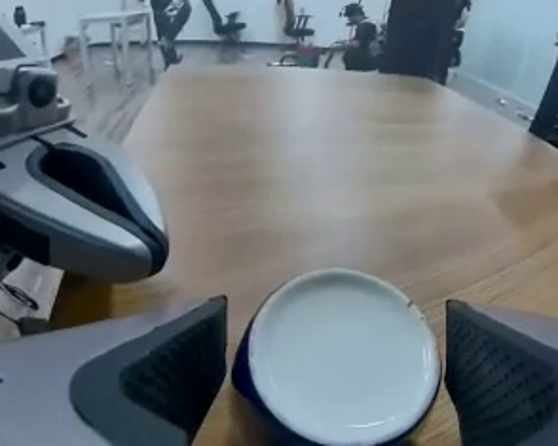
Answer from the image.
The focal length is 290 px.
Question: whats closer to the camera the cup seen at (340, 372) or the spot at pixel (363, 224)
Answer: cup seen at (340, 372)

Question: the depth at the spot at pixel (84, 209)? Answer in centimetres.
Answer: 12

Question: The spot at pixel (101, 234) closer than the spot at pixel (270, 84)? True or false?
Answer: True

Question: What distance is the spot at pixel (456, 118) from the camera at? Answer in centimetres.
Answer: 52

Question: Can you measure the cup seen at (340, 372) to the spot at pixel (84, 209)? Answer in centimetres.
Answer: 12

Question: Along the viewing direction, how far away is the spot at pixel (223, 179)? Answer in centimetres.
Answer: 31

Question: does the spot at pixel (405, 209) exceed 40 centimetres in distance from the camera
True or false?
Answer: False

